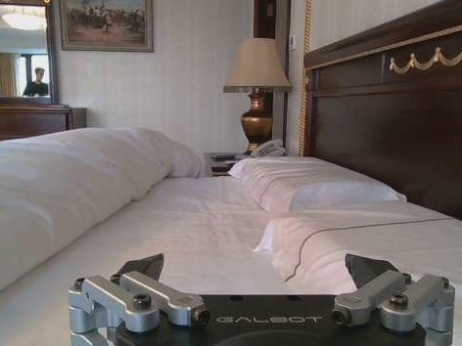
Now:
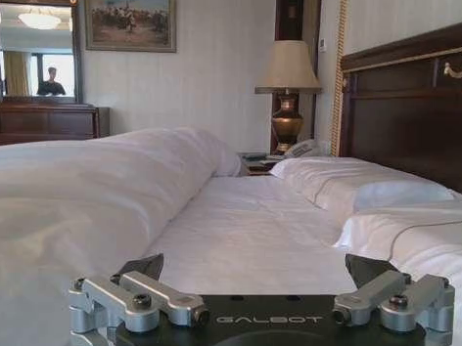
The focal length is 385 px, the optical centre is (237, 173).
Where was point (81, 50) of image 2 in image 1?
[57, 50]
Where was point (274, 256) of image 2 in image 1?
[187, 261]
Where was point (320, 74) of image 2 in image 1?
[290, 73]
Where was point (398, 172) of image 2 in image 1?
[350, 172]
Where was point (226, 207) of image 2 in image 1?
[166, 209]
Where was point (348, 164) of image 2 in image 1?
[304, 164]
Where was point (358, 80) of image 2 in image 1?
[319, 78]
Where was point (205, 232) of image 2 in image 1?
[129, 235]
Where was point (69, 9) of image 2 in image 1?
[42, 8]
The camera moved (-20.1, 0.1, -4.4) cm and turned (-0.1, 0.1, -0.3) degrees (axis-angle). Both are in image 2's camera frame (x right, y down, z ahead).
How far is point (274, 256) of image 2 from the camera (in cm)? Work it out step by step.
Match in image 1: (187, 261)
Lens distortion: small
Without the rotation = (187, 261) rotated by (0.1, -0.1, 0.3) degrees = (186, 260)
Disparity in x = 186 - 274 = -88 px
Pixels from centre = 186 - 237 = -51 px
Depth = (focal length · move right - pixels from centre · move ahead) / disparity = (385 · (-20.1) - (-51) · (-4.4)) / (-88) = (-7738.5 - 224.4) / (-88) = -7962.9 / (-88) = 90.5 cm
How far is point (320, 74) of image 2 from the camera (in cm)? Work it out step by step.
Match in image 1: (290, 73)
Lens distortion: small
Without the rotation = (290, 73) rotated by (0.1, -0.1, 0.3) degrees = (290, 73)
Disparity in x = 290 - 320 = -30 px
Pixels from centre = 290 - 237 = 53 px
Depth = (focal length · move right - pixels from centre · move ahead) / disparity = (385 · (-20.1) - 53 · (-4.4)) / (-30) = (-7738.5 - (-233.2)) / (-30) = -7505.3 / (-30) = 250.2 cm
